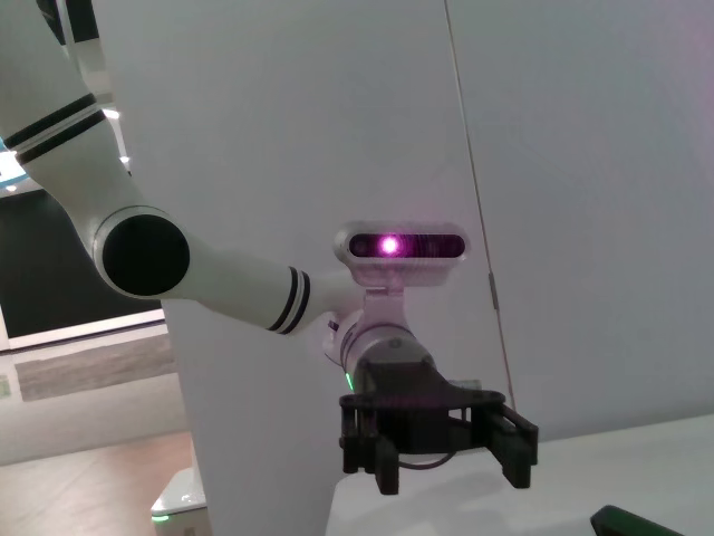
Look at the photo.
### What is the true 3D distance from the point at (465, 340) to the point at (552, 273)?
It's about 0.129 meters.

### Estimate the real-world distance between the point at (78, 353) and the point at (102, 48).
Approximately 3.951 meters.

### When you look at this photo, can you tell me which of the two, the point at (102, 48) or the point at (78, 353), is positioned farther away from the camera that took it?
The point at (78, 353) sits farther back.

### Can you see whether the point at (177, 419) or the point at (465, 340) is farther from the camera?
Looks like the point at (177, 419).

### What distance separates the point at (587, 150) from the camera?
About 0.777 meters.

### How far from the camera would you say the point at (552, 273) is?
Somewhere near 0.796 meters.

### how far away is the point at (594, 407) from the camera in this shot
The depth is 0.816 meters.

